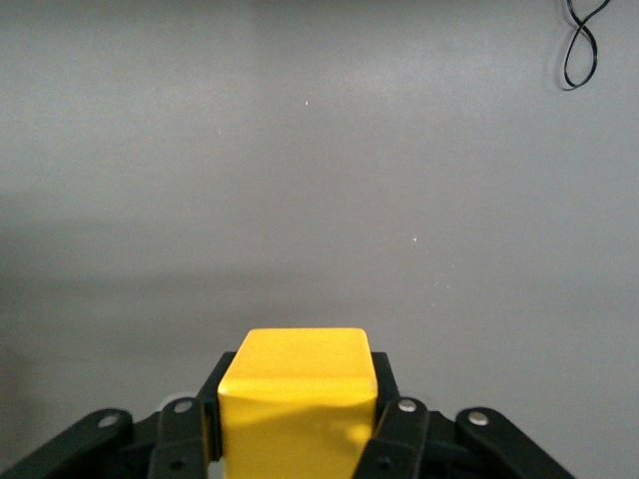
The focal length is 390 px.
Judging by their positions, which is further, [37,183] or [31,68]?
[37,183]

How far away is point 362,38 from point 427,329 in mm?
409

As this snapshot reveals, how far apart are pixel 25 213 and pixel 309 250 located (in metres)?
0.41

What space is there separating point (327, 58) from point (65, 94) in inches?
13.78

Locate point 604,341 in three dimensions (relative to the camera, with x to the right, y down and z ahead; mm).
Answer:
(418, 149, 566)

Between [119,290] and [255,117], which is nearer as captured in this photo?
[255,117]

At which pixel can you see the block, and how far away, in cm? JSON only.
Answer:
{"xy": [297, 384], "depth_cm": 12.0}

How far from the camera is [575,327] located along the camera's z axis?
562mm

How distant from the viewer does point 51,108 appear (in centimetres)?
51.1

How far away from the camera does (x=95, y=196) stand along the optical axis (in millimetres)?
537

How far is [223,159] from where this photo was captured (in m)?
0.52

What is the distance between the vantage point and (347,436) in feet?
0.39

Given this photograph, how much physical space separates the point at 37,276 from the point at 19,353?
0.446 feet

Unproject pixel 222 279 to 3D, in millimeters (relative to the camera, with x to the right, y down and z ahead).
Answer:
(-145, 56, 560)

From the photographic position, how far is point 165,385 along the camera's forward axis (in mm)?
603

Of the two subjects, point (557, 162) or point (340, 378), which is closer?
point (340, 378)

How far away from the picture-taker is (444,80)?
1.609ft

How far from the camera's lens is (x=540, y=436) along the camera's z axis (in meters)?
0.60
